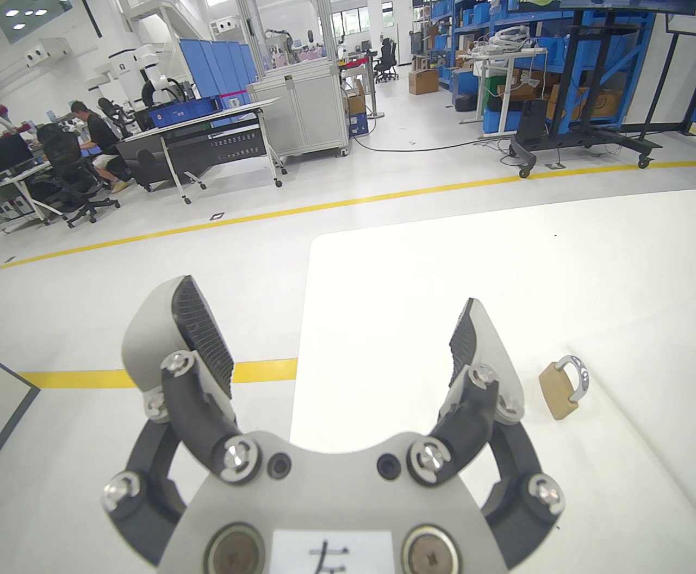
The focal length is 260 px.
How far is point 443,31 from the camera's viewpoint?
4.61m

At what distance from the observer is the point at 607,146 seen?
6.871 ft

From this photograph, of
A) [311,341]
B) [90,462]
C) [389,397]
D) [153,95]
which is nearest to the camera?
[389,397]

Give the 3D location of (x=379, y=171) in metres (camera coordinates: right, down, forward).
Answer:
(0.400, -1.111, 2.465)

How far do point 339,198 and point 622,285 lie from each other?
6.860ft

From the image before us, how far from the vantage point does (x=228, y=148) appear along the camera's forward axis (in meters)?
2.75

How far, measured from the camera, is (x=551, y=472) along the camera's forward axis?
0.21m

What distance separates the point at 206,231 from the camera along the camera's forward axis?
7.214 ft

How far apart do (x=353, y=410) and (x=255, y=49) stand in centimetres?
353.3

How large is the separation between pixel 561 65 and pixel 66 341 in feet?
14.02

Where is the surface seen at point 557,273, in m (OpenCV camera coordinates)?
(0.311, -0.020, 0.355)

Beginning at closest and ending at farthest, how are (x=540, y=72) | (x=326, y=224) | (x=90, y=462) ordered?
(x=90, y=462) < (x=326, y=224) < (x=540, y=72)

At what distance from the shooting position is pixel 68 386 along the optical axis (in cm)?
126.1

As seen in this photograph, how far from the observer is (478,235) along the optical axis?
43.9 centimetres

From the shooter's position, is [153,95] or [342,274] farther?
[153,95]

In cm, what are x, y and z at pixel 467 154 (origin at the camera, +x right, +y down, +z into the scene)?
(124.1, -126.6, 241.5)

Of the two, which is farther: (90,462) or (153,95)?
(153,95)

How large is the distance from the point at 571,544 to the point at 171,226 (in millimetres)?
2979

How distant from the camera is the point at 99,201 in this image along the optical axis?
10.394ft

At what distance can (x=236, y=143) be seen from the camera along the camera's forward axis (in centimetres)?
270.4

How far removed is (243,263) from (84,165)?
3.12m

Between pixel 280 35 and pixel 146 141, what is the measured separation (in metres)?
1.89

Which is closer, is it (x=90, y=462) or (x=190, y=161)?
(x=90, y=462)
